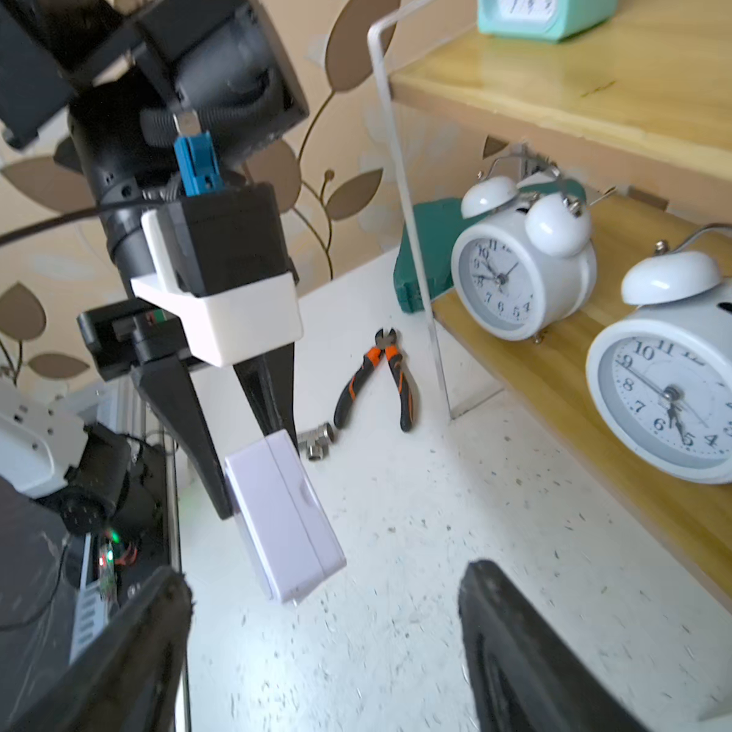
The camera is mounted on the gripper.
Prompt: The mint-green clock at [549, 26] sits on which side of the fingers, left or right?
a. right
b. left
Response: a. right

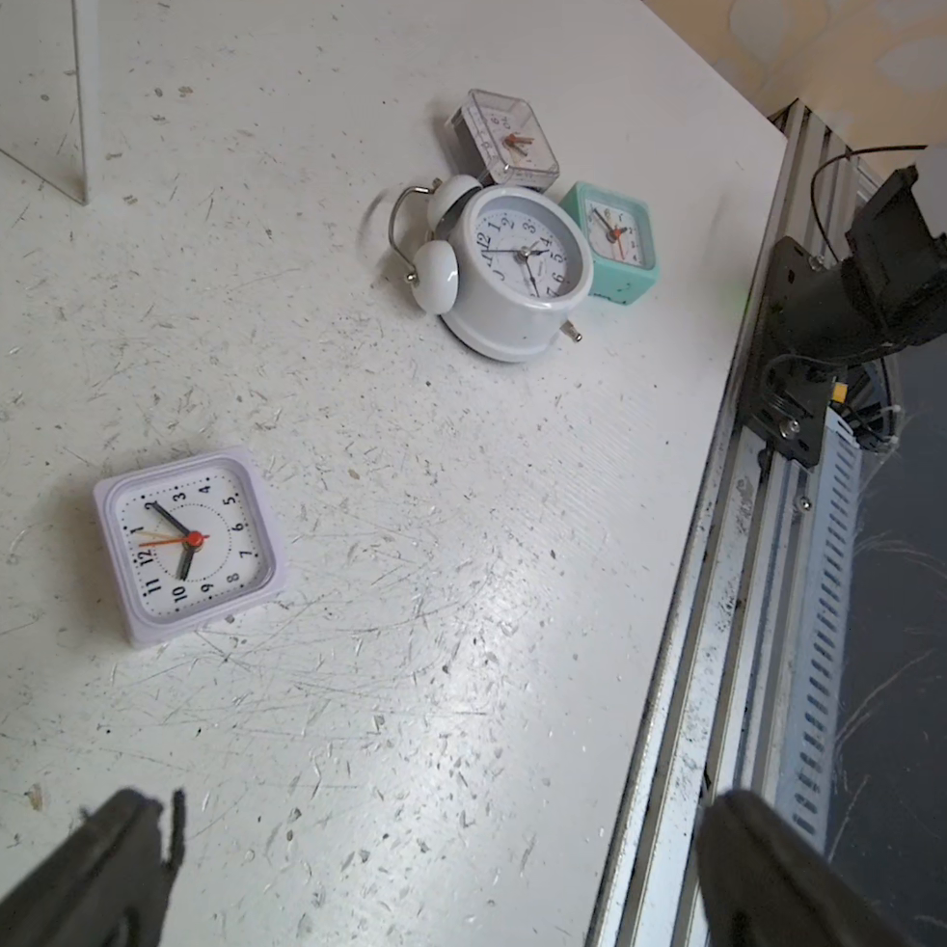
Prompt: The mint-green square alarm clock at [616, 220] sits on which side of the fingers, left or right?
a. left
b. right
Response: b. right

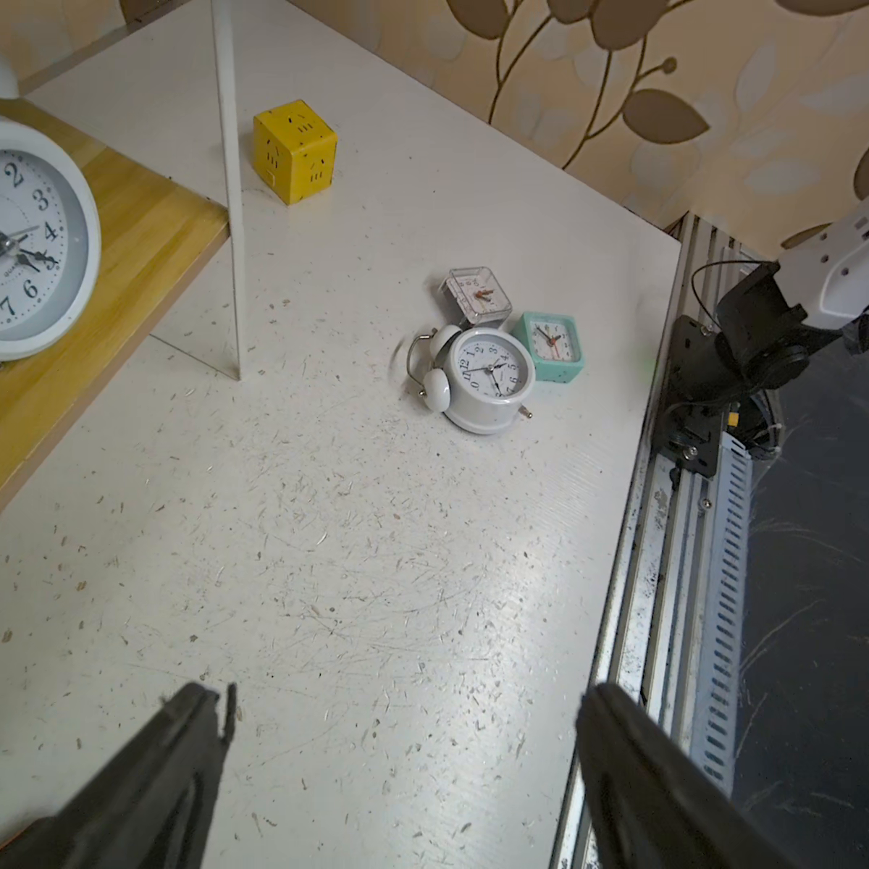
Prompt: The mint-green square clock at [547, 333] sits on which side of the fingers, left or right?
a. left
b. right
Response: b. right

